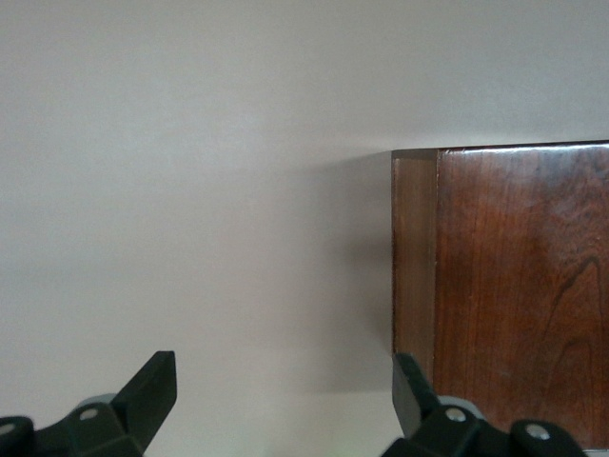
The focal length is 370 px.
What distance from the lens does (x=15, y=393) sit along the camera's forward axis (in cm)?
65.5

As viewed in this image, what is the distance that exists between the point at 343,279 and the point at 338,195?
13.7cm

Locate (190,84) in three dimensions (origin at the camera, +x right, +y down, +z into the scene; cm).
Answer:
(-17.4, -22.1, 54.6)

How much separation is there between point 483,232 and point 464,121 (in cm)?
25.4

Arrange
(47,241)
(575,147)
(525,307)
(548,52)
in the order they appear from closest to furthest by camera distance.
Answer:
(575,147) < (525,307) < (548,52) < (47,241)

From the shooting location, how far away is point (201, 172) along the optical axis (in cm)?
57.2

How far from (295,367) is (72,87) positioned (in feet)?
1.865

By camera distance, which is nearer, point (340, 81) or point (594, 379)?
point (594, 379)

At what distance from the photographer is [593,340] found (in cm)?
38.8

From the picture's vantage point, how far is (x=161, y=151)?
0.567m

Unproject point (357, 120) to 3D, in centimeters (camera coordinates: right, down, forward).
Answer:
(7.5, -16.8, 55.2)

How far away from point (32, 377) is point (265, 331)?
0.427 m

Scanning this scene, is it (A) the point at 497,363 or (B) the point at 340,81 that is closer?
(A) the point at 497,363

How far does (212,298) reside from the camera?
0.614 metres

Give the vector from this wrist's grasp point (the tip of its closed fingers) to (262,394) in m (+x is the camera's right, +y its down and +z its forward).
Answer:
(-0.070, 0.224, 0.485)

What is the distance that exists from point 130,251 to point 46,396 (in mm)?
323

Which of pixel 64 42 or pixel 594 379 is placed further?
pixel 64 42

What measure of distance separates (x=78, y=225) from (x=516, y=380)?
2.141ft

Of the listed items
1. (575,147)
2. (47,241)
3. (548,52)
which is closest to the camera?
(575,147)

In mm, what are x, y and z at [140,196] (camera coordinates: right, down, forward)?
(-265, -57, 582)

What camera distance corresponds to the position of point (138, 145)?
56.5 centimetres

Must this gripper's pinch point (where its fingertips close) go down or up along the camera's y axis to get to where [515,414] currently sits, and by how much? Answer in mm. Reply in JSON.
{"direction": "down", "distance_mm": 141}

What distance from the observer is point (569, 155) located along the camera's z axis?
0.350 metres

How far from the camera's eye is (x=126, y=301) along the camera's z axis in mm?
618

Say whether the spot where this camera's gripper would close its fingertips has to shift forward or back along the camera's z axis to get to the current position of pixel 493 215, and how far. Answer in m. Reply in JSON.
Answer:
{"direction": "forward", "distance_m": 0.199}

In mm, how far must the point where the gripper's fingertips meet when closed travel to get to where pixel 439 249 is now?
256

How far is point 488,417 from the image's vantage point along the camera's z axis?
410mm
